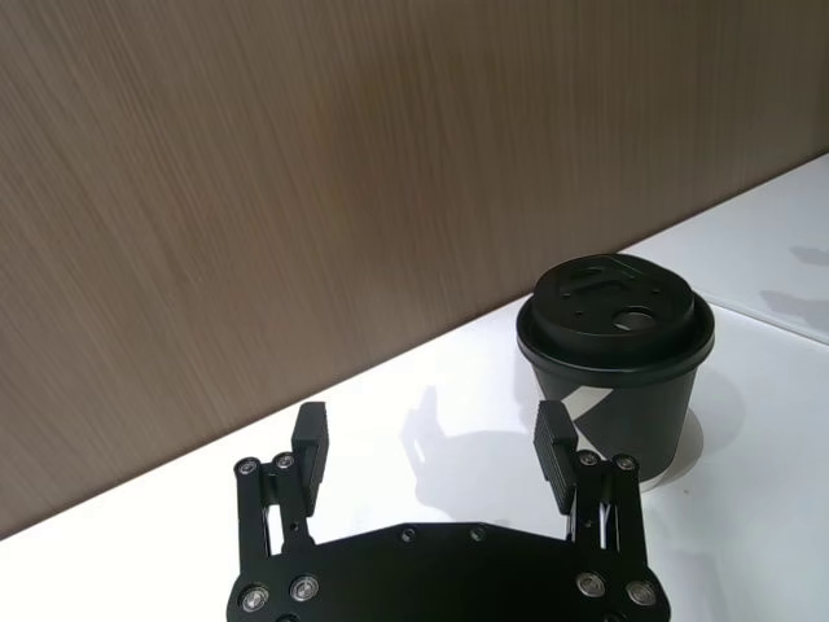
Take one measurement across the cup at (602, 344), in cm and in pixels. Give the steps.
True size ≈ 8.8 cm
Opposite edges: (529, 300), (689, 398)
Apparent size = sqrt((689 - 529)^2 + (398 - 300)^2) = 188 px
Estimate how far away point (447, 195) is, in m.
0.393
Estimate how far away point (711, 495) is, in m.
0.243
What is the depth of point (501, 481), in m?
0.296
